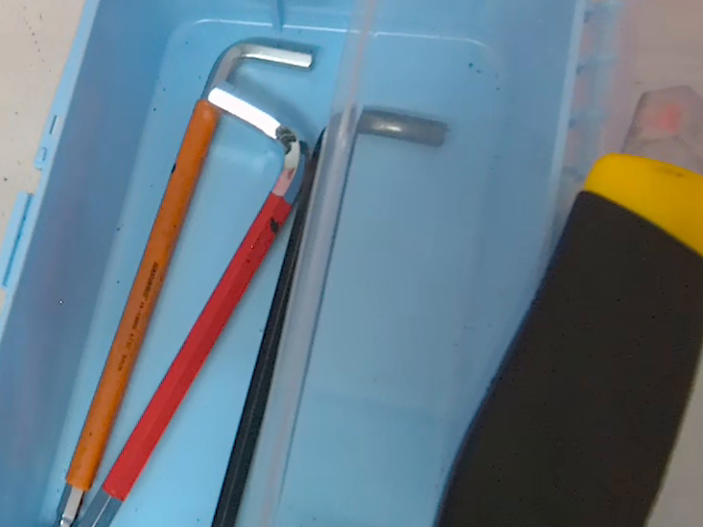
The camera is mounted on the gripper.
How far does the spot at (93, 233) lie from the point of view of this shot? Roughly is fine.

24 centimetres.

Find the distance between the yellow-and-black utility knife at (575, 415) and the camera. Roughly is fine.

17 centimetres.

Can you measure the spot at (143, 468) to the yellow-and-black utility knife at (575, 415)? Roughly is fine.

15 centimetres.

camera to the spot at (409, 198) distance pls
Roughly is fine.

27 centimetres.

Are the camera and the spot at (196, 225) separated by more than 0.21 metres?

Yes.

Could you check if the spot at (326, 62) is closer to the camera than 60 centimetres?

Yes.

